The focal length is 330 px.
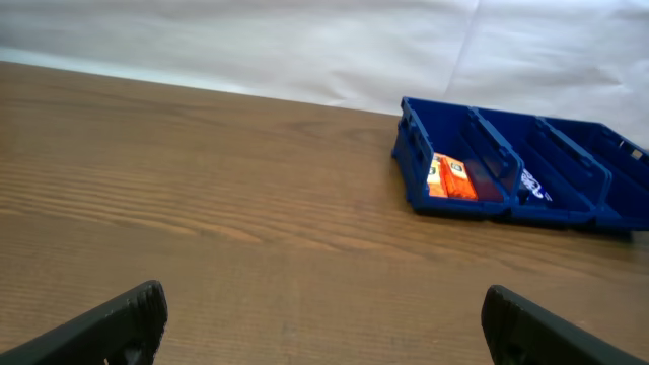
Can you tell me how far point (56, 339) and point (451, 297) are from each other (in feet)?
0.96

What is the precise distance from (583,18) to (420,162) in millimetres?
381

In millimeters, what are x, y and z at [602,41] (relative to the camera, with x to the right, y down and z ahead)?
(447, -223, 510)

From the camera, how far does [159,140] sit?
1.426 feet

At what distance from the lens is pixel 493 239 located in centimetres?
36.1

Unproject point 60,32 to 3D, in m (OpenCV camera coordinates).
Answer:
(-0.433, -0.253, 0.548)

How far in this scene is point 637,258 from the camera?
1.205 ft

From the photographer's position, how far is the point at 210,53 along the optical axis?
0.56m

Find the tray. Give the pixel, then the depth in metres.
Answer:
(508, 166), 0.355 metres

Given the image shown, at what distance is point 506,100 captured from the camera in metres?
0.58

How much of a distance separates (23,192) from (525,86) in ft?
2.34

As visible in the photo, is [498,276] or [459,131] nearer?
[498,276]

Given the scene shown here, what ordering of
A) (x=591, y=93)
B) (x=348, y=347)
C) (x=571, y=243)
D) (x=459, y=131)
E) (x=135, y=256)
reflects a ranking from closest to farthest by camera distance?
(x=348, y=347) → (x=135, y=256) → (x=571, y=243) → (x=459, y=131) → (x=591, y=93)

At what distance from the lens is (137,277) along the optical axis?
10.47 inches

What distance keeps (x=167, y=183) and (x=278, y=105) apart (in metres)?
0.26

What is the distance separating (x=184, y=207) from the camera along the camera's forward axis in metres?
0.34

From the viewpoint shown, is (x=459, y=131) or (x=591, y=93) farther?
(x=591, y=93)

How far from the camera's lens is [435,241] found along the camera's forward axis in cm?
34.6
